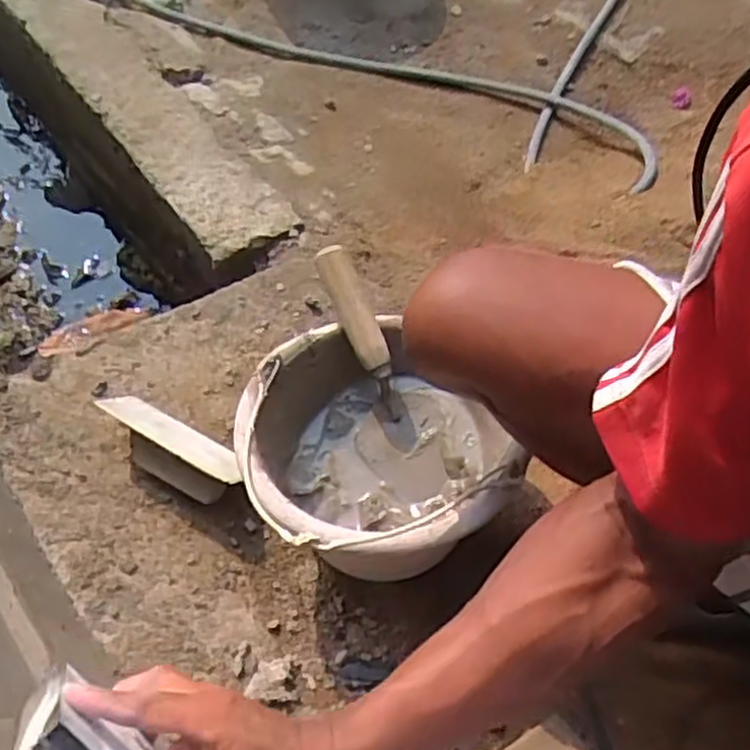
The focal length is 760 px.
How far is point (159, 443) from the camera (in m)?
0.755
